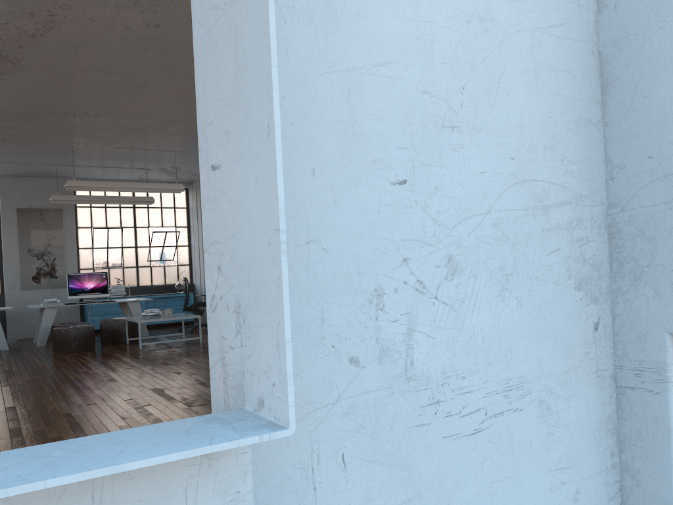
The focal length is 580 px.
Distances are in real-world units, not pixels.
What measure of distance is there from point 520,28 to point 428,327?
92cm

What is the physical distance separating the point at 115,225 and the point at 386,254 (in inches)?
498

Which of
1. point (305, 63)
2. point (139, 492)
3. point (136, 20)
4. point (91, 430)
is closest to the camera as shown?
point (139, 492)

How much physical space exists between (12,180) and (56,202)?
1.67 metres

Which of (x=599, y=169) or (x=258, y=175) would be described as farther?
(x=599, y=169)

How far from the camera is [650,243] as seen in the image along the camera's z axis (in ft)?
5.80

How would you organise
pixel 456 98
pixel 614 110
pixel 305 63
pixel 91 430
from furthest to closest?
1. pixel 91 430
2. pixel 614 110
3. pixel 456 98
4. pixel 305 63

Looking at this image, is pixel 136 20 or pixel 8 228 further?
pixel 8 228

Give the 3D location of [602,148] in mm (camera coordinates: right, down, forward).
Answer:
(857, -386, 1878)

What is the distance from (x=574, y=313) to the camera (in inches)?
70.3

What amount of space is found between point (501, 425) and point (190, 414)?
356cm

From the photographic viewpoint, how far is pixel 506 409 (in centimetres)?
162

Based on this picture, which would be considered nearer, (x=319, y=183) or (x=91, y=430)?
(x=319, y=183)

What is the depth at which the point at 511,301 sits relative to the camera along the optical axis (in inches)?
64.7

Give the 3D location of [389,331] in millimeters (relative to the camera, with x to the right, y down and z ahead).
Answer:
(129, 152, 1420)

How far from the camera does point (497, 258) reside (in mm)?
1617

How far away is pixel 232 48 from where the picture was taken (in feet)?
3.32

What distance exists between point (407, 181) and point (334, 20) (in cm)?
42

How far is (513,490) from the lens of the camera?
5.35 feet

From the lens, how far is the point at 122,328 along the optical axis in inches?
393

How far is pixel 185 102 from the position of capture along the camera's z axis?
7.23m

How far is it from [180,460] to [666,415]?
4.85 ft

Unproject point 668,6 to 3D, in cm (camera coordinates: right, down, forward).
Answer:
(96, -76, 169)
